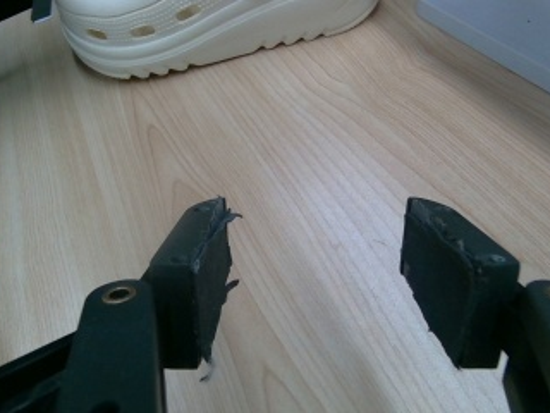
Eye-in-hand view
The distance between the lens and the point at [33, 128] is 29.6 cm.
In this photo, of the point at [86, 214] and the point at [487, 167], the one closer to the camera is the point at [487, 167].
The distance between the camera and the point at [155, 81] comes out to 29.6 cm.
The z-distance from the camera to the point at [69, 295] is 21.1 cm.
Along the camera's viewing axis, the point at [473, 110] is 22.1 cm out.
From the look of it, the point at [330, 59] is 26.9 cm from the camera.
